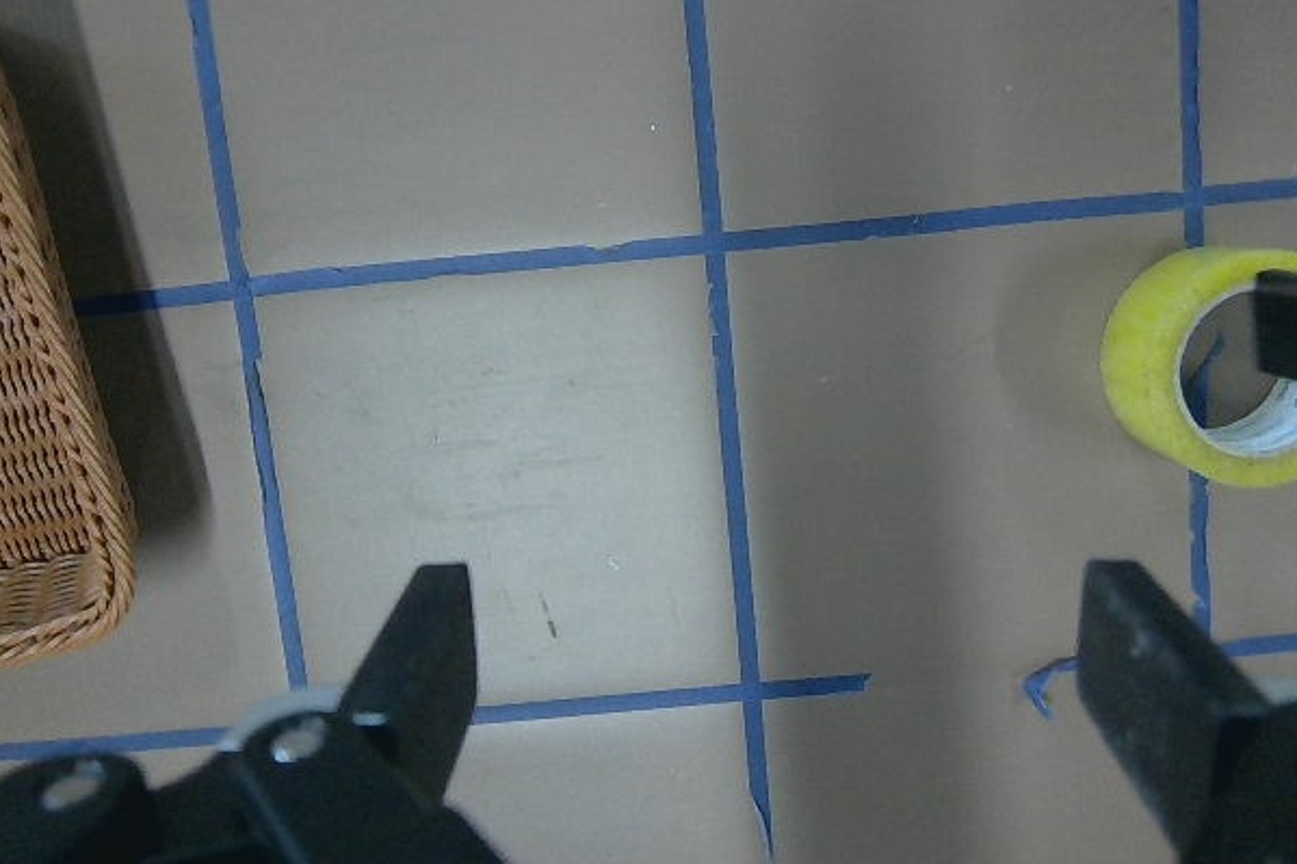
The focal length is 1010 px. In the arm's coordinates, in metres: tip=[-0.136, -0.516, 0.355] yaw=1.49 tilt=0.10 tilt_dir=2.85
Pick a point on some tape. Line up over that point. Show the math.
Tape: pixel (1235, 367)
Where the gripper would land: (726, 343)
Offset right in the picture ≈ 0.260 m
Offset up in the picture ≈ -0.015 m
Picture right, in the arm's axes = (cos(yaw), sin(yaw)) = (cos(1.49), sin(1.49)) = (0.081, 0.997)
Picture up, in the arm's axes = (-sin(yaw), cos(yaw)) = (-0.997, 0.081)
Move = offset right * picture right + offset up * picture up = 0.260 * (0.081, 0.997) + (-0.015) * (-0.997, 0.081) = (0.036, 0.258) m
Goal = tip + move = (-0.136, -0.516) + (0.036, 0.258) = (-0.100, -0.258) m
Distance to move = sqrt(0.036^2 + 0.258^2) = 0.260 m
Lined up to begin with (within 0.02 m)? 0.260 >= 0.02, so no
